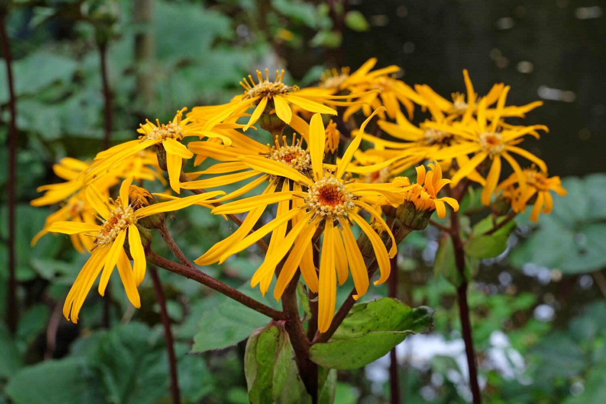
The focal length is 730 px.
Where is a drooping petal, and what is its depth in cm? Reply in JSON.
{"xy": [327, 281], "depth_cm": 25.3}
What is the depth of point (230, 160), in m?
0.28
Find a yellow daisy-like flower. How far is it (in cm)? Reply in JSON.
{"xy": [316, 215], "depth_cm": 26.3}
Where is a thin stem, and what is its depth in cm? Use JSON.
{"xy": [214, 285], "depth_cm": 27.2}
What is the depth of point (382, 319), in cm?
28.2
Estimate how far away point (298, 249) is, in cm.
25.5
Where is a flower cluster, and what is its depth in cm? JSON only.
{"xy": [297, 179], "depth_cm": 27.2}
